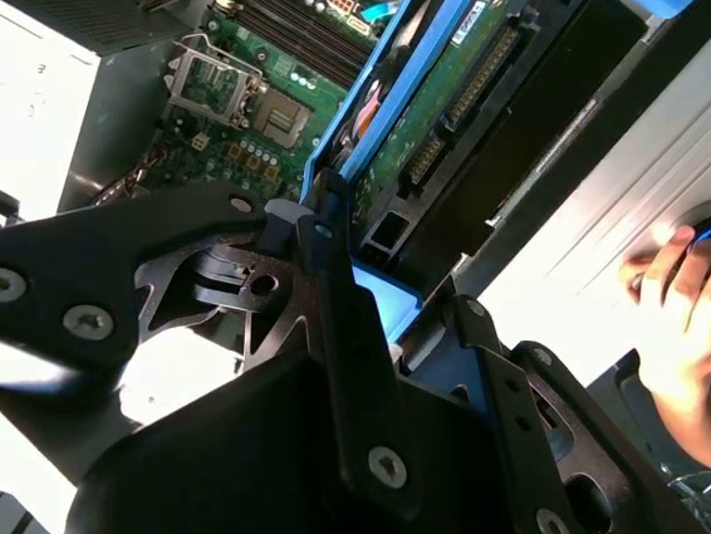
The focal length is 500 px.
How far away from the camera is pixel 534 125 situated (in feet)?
0.377

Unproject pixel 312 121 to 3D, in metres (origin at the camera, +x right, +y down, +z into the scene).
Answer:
(-0.037, -0.124, 0.420)

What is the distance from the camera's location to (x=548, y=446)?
88 millimetres

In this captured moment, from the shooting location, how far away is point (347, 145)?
0.186 meters

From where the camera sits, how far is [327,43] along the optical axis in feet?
1.256

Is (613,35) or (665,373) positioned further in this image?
(665,373)

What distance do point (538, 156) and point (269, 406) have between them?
0.087 meters

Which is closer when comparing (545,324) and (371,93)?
(371,93)

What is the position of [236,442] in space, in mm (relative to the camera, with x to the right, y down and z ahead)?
(-16, 24, 66)

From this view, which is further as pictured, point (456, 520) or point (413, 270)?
point (413, 270)

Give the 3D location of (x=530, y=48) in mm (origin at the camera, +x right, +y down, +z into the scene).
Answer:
(38, -48, 108)

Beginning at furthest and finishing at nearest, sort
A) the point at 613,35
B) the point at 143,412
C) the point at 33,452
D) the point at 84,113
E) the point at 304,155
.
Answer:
the point at 143,412 > the point at 304,155 > the point at 84,113 > the point at 613,35 > the point at 33,452

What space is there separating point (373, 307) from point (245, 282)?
35 millimetres

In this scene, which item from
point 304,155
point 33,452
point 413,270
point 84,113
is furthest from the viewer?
point 304,155

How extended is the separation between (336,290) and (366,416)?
0.029 m

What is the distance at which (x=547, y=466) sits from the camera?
0.083 metres

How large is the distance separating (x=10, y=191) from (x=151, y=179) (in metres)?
0.147

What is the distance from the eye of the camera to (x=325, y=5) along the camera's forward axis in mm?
370

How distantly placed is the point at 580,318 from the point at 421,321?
44.7 centimetres

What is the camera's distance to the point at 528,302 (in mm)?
519

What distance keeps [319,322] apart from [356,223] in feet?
0.184

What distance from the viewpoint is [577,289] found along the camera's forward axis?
1.670ft

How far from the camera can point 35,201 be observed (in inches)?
12.37
